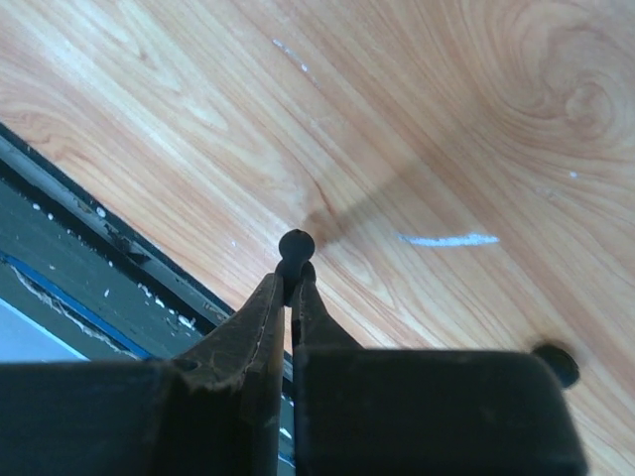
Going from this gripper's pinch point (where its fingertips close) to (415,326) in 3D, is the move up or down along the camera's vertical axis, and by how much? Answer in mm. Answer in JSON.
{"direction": "down", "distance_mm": 20}

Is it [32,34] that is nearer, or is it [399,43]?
[399,43]

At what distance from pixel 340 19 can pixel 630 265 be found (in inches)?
4.46

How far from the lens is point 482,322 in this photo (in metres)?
0.17

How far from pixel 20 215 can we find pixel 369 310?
188mm

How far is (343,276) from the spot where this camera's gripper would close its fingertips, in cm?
3.1

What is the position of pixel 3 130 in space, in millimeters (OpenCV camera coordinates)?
(-148, -51, 195)

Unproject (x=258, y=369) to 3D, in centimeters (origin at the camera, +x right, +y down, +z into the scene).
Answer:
(-1.0, 2.2, 7.0)

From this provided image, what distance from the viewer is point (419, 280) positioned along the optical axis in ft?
0.53

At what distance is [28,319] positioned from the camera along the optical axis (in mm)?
290

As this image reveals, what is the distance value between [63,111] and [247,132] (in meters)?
0.08

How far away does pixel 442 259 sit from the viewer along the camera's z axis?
0.15 metres

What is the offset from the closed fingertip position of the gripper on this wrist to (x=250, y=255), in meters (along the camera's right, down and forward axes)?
(-0.019, -0.010, 0.033)

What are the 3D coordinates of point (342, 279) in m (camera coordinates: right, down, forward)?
(0.010, 0.017, 0.174)

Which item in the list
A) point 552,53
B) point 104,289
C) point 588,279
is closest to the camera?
point 552,53

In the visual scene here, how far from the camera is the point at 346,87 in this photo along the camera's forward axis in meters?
0.12

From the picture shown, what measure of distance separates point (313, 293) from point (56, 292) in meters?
0.21

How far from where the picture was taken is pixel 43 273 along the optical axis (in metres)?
0.25

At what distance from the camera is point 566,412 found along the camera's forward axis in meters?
0.03

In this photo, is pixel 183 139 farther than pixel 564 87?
Yes

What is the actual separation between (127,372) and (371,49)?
0.11m

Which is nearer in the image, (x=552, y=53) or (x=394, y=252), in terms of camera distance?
(x=552, y=53)

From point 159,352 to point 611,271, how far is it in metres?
0.24

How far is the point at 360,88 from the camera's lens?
123 millimetres

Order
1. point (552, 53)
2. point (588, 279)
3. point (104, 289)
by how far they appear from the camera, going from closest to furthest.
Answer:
point (552, 53)
point (588, 279)
point (104, 289)

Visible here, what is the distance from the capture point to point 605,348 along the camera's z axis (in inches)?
6.09

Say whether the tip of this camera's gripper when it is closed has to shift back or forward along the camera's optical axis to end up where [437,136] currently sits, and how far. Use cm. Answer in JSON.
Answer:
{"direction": "back", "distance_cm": 2.4}
